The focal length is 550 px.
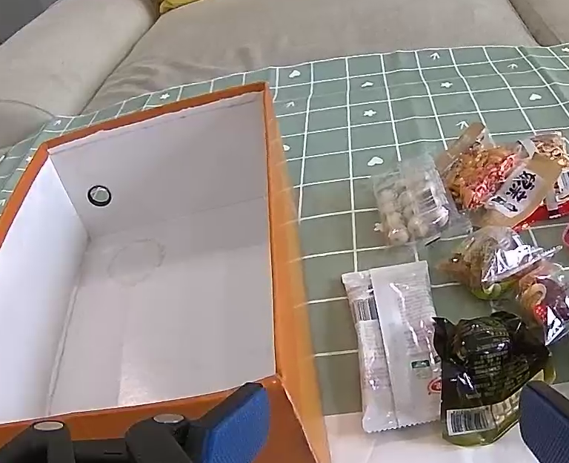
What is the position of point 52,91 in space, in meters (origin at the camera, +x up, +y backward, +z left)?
(0.235, -0.864, 0.402)

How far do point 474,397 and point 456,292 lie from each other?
100 mm

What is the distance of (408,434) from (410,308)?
0.302 feet

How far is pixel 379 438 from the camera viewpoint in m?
0.315

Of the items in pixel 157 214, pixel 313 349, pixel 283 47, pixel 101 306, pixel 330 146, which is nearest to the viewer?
pixel 313 349

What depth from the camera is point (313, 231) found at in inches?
18.65

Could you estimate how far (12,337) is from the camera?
1.201 feet

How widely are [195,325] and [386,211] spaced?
0.176 m

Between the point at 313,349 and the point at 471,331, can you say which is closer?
the point at 471,331

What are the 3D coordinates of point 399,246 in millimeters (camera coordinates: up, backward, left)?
(-12, -435, -92)

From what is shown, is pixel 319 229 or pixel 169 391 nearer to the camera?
pixel 169 391

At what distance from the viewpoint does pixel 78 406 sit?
384 millimetres

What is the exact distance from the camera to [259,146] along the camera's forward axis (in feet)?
1.587

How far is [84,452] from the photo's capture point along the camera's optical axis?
93 mm

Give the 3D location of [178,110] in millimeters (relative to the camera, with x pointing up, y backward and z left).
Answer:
(103, -461, 92)

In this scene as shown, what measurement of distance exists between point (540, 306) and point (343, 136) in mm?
319

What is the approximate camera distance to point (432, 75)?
2.152ft

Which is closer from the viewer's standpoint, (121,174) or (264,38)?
(121,174)

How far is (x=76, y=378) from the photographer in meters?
0.406

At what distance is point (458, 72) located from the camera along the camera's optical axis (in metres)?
0.652

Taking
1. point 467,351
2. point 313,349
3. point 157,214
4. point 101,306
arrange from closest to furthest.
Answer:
point 467,351 < point 313,349 < point 101,306 < point 157,214

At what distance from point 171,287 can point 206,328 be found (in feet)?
0.203

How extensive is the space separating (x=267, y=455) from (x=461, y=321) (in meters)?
0.150
